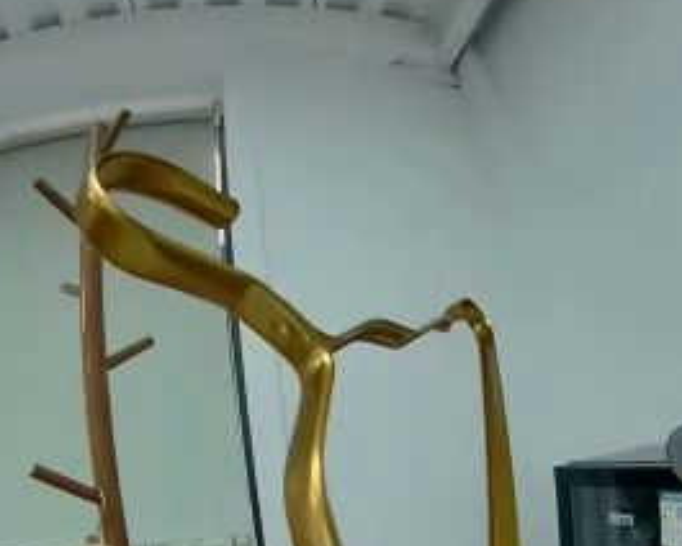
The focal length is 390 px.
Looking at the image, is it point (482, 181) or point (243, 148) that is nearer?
point (243, 148)

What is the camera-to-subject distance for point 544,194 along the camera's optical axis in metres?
1.331

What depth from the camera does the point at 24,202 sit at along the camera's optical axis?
1321 mm

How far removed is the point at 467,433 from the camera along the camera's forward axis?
3.526ft

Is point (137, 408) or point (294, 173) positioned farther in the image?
point (294, 173)

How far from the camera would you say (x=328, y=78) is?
1.606m

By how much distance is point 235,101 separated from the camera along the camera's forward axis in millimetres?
1448

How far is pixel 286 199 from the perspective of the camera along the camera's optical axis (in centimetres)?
129.2

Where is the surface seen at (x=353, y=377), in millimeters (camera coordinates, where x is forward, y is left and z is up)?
(1076, -39, -291)

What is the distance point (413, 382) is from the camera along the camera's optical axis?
111.0cm

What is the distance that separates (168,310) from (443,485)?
104.2 cm

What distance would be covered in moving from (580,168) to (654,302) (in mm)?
488

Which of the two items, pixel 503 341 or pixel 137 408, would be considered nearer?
pixel 137 408

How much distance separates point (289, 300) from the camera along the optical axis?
113.7cm

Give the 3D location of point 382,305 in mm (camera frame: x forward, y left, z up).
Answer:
(1196, -126, -95)

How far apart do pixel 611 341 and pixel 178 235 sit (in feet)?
4.714

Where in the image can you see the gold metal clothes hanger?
[320,531]

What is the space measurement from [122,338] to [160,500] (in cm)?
54.5
